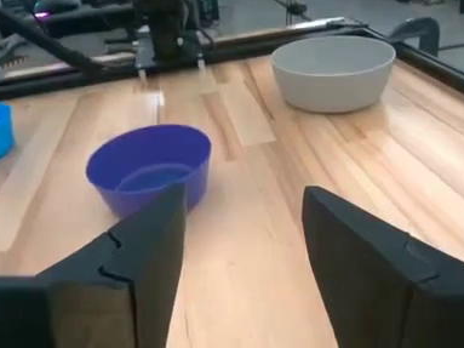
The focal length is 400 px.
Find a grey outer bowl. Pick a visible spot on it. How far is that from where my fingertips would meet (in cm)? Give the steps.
Where the fingertips would meet: at (252, 199), depth ~ 10.9 cm
Grey outer bowl: at (334, 91), depth ~ 46.0 cm
Ahead = object depth - fingertip depth = 46.0 - 10.9 = 35.1 cm
Right of the fingertips ~ 13.0 cm
Down from the fingertips ~ -6.6 cm
Distance = sqrt(ahead**2 + right**2 + down**2) = sqrt(35.1**2 + 13.0**2 + (-6.6)**2) = 38.0 cm
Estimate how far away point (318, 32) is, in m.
0.779
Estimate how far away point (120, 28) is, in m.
1.060
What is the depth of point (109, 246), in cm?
6.8
